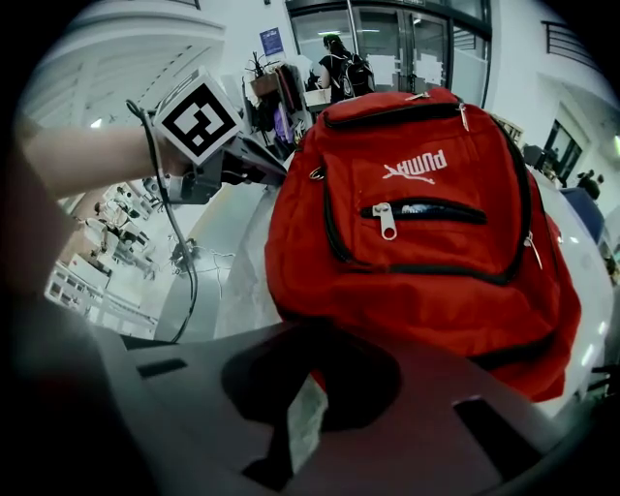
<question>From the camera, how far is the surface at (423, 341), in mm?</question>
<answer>~71 mm</answer>
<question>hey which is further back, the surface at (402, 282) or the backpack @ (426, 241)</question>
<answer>the backpack @ (426, 241)</answer>
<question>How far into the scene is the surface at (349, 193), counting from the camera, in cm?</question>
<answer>~15.4 cm</answer>
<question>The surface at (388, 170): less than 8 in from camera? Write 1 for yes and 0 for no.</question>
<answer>1</answer>
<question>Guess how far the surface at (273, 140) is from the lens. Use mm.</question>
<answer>~1880 mm</answer>
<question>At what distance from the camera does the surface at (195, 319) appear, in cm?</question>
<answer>~99.4 cm</answer>
